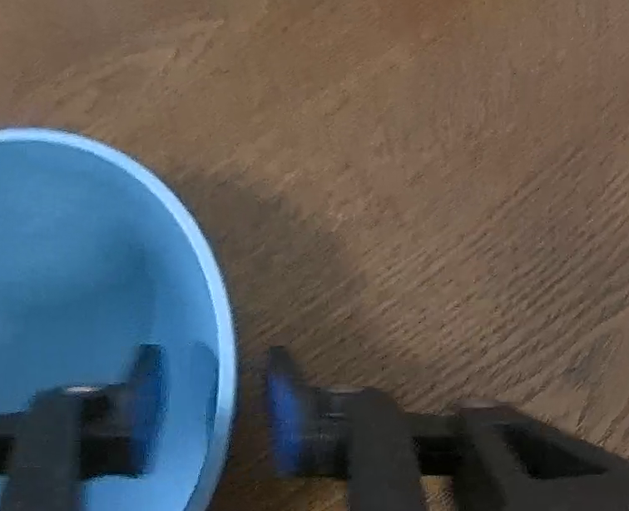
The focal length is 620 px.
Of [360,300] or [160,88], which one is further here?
[160,88]

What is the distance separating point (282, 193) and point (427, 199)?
51 mm

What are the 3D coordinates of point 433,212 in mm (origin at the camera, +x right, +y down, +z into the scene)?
(41, -14, 210)

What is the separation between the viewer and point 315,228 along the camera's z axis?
210mm

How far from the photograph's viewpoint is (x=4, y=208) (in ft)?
0.52

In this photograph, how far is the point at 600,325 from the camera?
0.19 m

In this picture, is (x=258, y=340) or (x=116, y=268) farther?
(x=258, y=340)

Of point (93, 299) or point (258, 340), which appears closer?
point (93, 299)

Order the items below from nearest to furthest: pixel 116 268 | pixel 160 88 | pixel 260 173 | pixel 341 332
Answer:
pixel 116 268, pixel 341 332, pixel 260 173, pixel 160 88

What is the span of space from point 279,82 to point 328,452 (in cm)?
18.3

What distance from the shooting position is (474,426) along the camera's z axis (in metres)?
0.08

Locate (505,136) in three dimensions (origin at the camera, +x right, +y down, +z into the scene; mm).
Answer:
(73, -43, 222)

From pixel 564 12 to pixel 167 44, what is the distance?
0.595ft

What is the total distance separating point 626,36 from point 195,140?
0.20 metres

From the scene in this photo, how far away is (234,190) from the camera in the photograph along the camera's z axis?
21.9 cm

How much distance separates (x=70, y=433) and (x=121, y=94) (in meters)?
0.20

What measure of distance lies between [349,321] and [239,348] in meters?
0.04

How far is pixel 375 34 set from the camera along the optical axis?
0.816ft

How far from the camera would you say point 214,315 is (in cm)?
12.5

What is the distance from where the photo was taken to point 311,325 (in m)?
0.20

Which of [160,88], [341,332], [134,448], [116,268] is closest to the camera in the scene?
[134,448]

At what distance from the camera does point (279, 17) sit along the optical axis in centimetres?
25.8

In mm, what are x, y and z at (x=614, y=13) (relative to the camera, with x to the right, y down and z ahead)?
(144, -108, 249)
